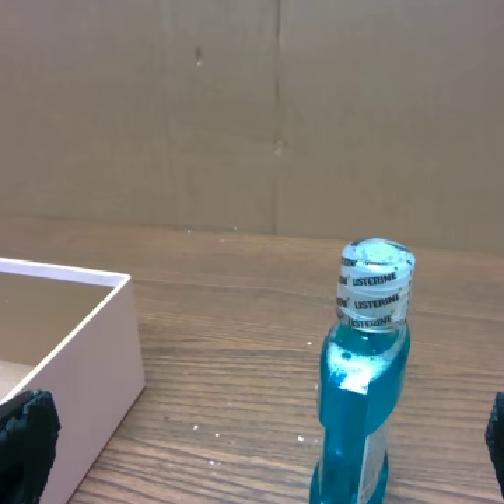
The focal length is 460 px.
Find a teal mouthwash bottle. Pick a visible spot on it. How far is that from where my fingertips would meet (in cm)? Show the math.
Where the fingertips would meet: at (265, 417), depth ≈ 9.5 cm
Teal mouthwash bottle: at (368, 338), depth ≈ 19.3 cm
Forward = object depth - fingertip depth = 19.3 - 9.5 = 9.8 cm
Right of the fingertips ≈ 4.4 cm
Down from the fingertips ≈ 0.3 cm
Distance = sqrt(forward^2 + right^2 + down^2) = sqrt(9.8^2 + 4.4^2 + 0.3^2) = 10.7 cm
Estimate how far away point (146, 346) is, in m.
0.41
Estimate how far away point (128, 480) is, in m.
0.29
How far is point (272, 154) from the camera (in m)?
0.59
